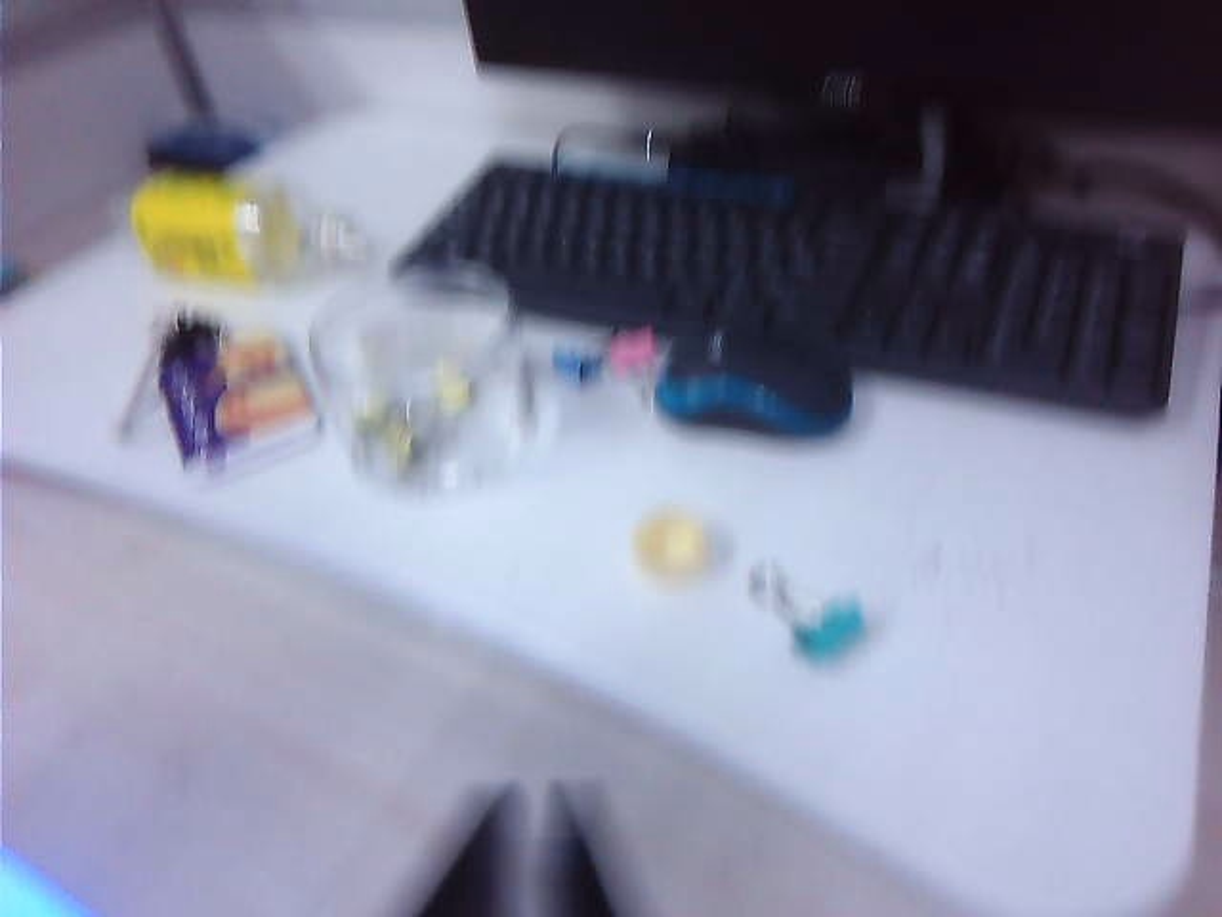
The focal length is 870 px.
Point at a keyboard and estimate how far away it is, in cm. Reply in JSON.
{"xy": [961, 295], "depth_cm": 45.6}
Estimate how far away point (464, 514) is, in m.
0.408
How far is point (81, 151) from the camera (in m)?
0.847
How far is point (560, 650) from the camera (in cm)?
34.5
